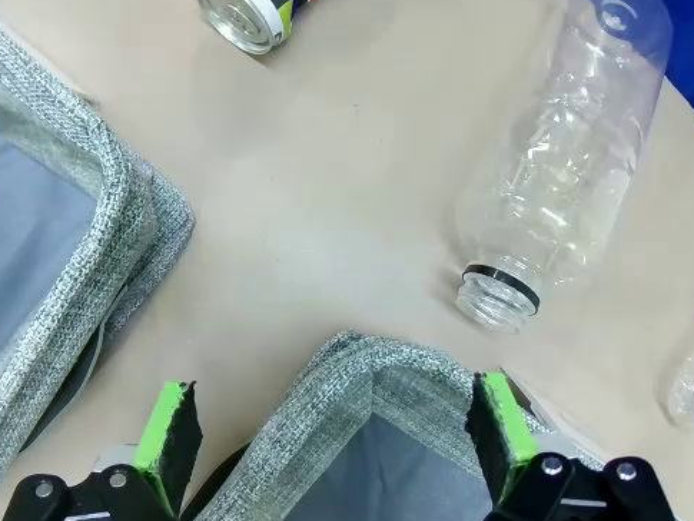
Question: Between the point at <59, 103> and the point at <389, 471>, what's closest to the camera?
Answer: The point at <59, 103>

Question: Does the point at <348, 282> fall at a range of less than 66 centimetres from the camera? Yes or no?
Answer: Yes

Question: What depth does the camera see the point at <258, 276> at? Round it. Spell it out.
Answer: Twenty-six centimetres

